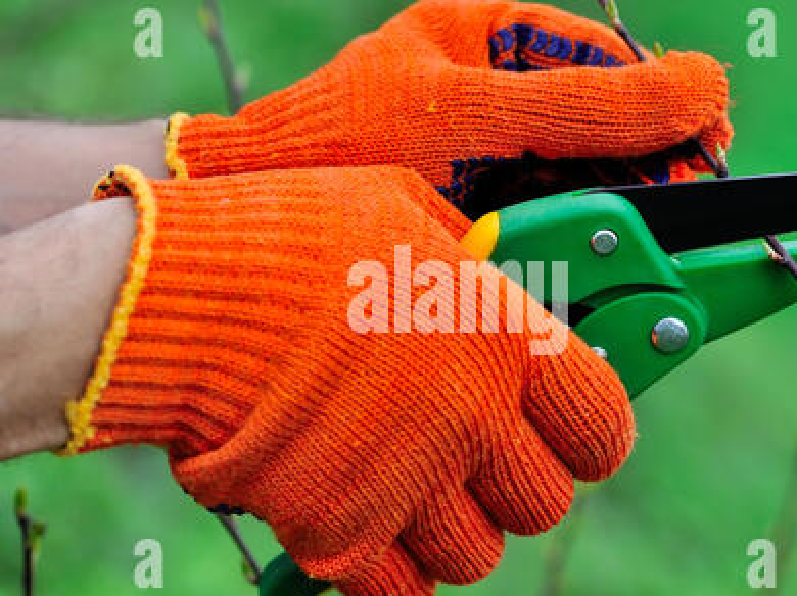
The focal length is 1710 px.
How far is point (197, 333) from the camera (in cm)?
51.1
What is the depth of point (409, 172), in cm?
55.1
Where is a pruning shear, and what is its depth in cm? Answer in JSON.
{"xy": [659, 276], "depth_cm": 55.9}
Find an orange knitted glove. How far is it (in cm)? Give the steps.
Position in the image: (334, 388)
Edges: (97, 196), (571, 494)
Size in the image = sqrt((571 - 97)^2 + (494 - 196)^2) = 560 px
Actual size: about 16.9 cm
Distance from the camera = focal length * actual size / size in the image = 1710 * 16.9 / 560 = 51.6 cm
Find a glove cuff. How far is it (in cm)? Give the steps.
Position in the image: (191, 313)
Edges: (142, 441), (244, 176)
Size in the image = sqrt((244 - 142)^2 + (441 - 176)^2) = 284 px
Actual size: about 8.5 cm
Distance from the camera = focal length * actual size / size in the image = 1710 * 8.5 / 284 = 51.2 cm
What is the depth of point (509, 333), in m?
0.516
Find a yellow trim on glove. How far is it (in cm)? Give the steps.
Position in the image: (125, 299)
Edges: (74, 454), (142, 174)
Size in the image = sqrt((142 - 74)^2 + (454 - 174)^2) = 288 px
Actual size: about 8.6 cm
Distance from the camera = focal length * actual size / size in the image = 1710 * 8.6 / 288 = 51.1 cm
